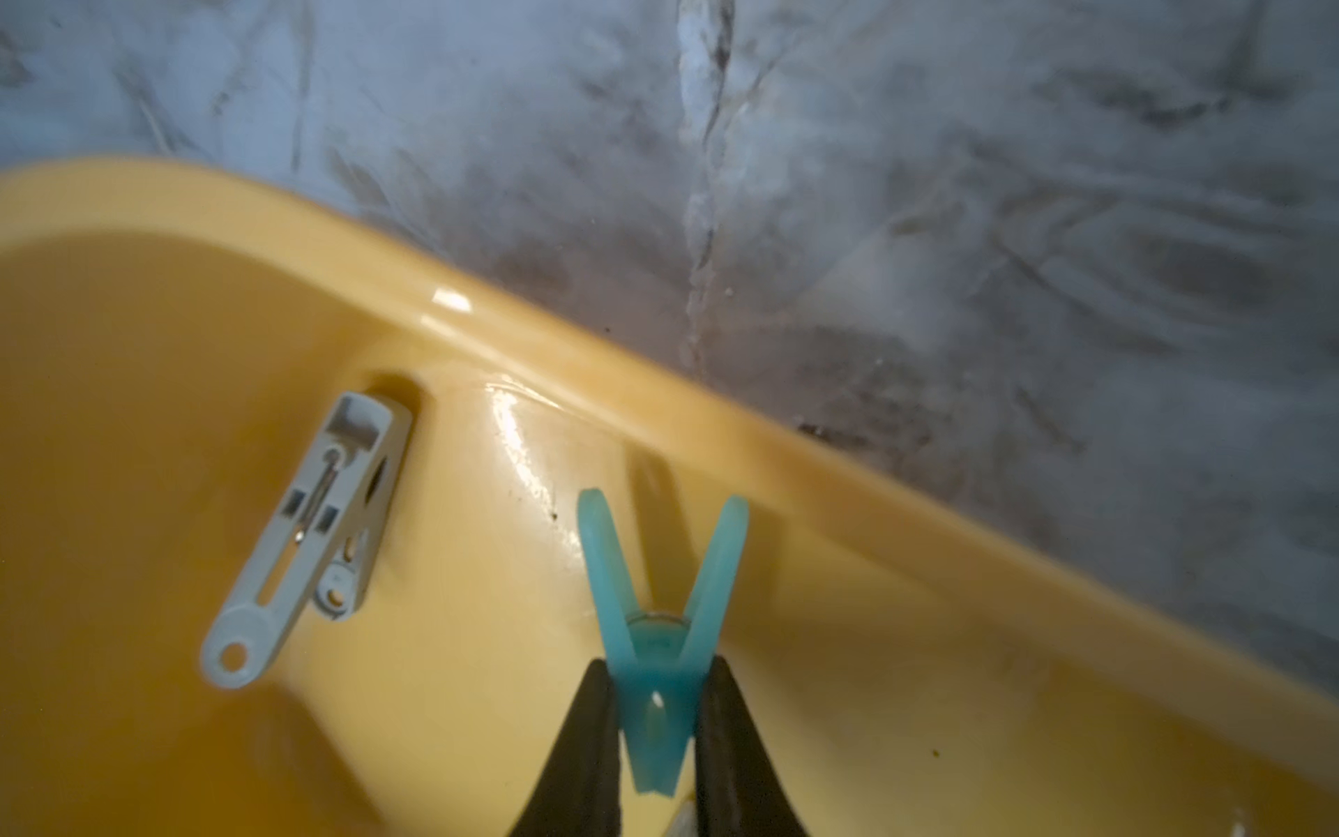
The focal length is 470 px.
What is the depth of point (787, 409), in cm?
10.2
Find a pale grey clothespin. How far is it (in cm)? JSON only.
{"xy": [319, 536], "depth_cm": 9.3}
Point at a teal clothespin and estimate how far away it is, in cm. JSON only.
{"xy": [657, 687], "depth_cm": 8.2}
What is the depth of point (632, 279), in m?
0.101
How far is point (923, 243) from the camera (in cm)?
9.4
